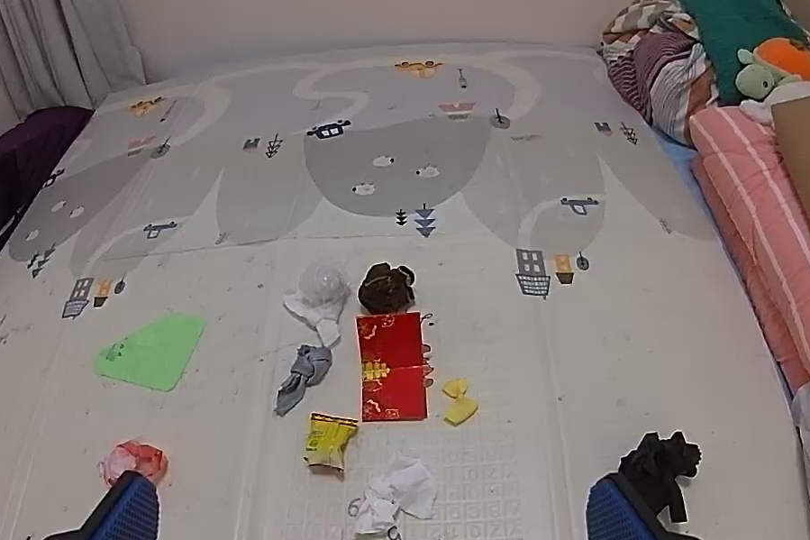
Camera distance of the yellow snack wrapper?
=> 0.700 m.
Estimate, in the real 3D scene, the distance from the yellow snack wrapper at (329,442) to the black wad at (660,462).
=> 0.418 m.
Can you see whether the crumpled white paper or the red envelope is farther from the camera?
=> The red envelope.
I'd like to know the width of the red envelope.
=> 0.091 m.
Tell me the actual length of the red envelope.
=> 0.147 m.
